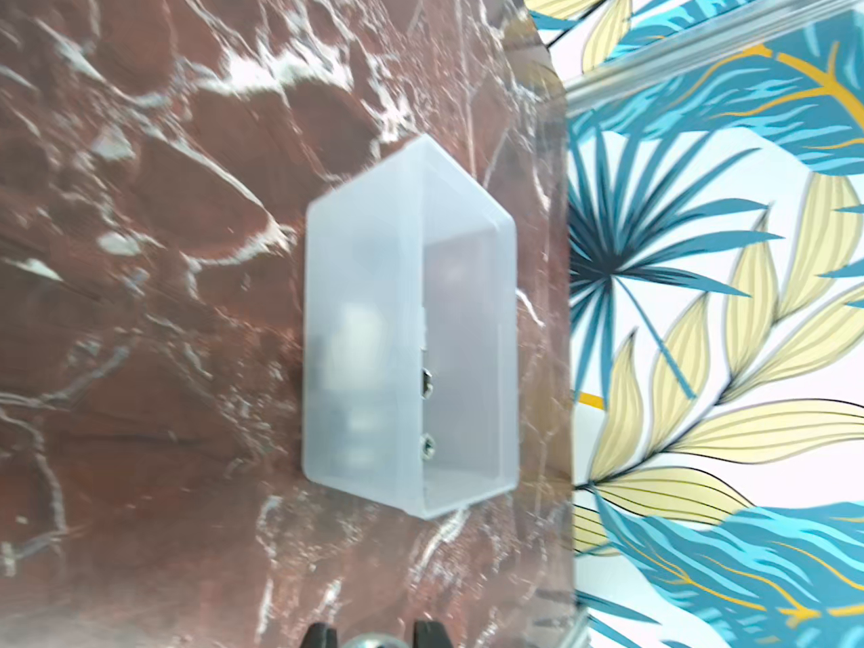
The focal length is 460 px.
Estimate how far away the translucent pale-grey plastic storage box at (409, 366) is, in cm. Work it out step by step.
Real span ≈ 13.9 cm
Endpoints: (409, 143), (409, 514)
Span in the image = 514 - 143 = 371 px
Distance from the camera = focal length × real span / span in the image = 460 × 13.9 / 371 = 17.2 cm
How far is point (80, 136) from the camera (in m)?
0.148
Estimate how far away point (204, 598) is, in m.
0.179
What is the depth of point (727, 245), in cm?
60.0
